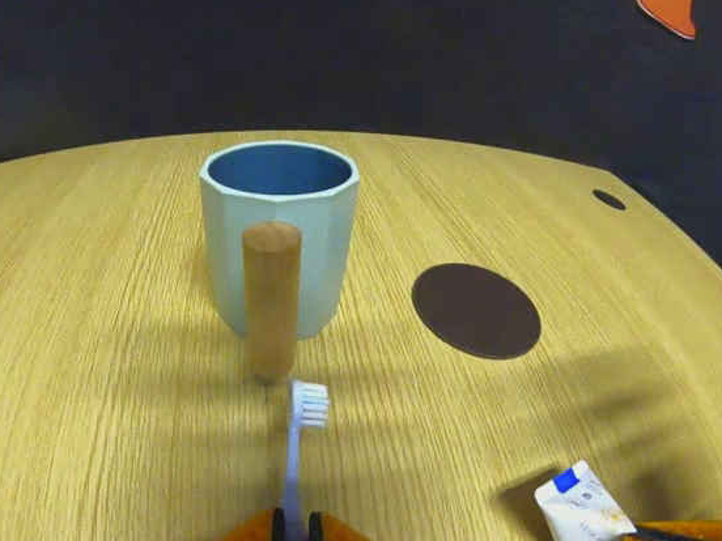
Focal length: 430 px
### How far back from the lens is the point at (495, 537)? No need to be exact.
7 inches

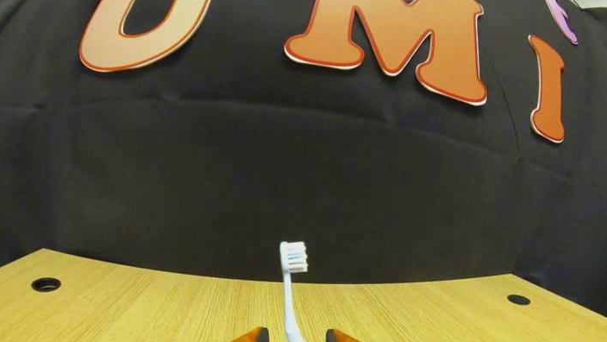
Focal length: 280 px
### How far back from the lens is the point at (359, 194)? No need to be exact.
18 inches

